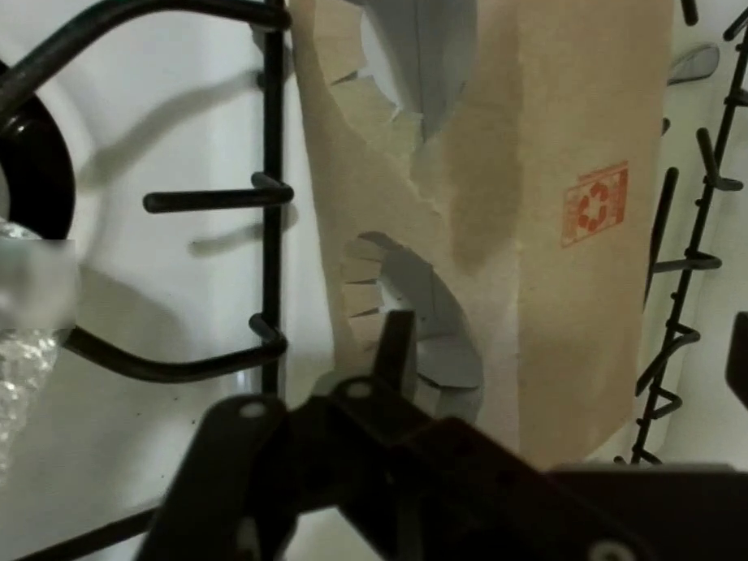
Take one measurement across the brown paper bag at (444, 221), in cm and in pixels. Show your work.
Real size: about 12.4 cm
Edges: (318, 221), (650, 221)
Size in the image = 650 - 318 = 332 px
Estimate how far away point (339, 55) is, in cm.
20.0
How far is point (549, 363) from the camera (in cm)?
19.0
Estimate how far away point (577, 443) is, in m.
0.22
